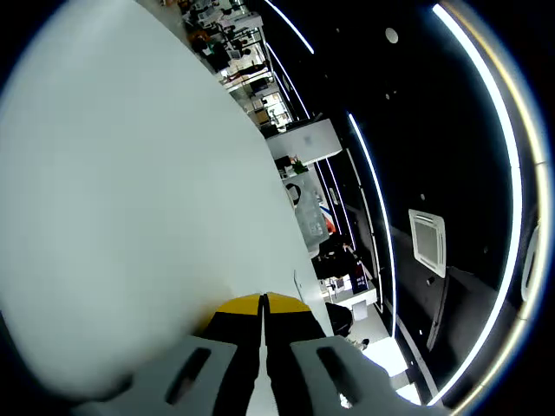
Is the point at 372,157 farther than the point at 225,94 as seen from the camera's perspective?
Yes

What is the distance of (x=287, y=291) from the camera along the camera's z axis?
0.222 m

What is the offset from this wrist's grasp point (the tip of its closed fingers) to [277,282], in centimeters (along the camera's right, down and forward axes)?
(0.3, 2.2, 8.4)

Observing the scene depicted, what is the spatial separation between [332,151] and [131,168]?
15.574 feet

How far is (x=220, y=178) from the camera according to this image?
0.163m

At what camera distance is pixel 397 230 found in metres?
2.838

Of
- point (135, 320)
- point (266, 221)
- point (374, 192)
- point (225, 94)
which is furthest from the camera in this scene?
point (374, 192)

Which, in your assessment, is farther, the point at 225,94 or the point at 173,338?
the point at 225,94

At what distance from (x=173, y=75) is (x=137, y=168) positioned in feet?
0.428

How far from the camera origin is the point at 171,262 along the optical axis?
74 millimetres

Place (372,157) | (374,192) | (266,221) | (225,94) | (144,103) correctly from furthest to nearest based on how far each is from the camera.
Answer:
(374,192)
(372,157)
(225,94)
(266,221)
(144,103)

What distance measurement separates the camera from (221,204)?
147 mm

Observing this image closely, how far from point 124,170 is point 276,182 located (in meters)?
0.474

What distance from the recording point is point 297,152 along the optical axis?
4.376m

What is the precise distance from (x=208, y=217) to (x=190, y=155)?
0.050m

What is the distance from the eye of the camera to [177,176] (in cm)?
10.2

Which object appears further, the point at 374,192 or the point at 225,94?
the point at 374,192

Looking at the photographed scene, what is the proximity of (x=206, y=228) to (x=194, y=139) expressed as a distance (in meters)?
0.079

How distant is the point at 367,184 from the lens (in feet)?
11.495

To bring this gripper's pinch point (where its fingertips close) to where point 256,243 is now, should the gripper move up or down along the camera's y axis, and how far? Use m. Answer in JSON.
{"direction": "up", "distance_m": 0.026}

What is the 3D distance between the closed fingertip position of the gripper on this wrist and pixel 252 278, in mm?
38

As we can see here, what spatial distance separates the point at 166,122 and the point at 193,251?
92 mm

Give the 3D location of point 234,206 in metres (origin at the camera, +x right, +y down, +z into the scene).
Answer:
(-0.035, -0.006, 0.171)

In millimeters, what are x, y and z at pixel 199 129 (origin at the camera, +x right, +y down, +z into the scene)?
(-69, -80, 154)

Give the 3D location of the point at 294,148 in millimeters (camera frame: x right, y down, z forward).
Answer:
(567, -1603, 4363)

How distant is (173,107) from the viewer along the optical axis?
0.115 m

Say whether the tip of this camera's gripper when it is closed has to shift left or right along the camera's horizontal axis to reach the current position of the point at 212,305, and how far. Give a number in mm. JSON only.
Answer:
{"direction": "left", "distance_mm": 36}
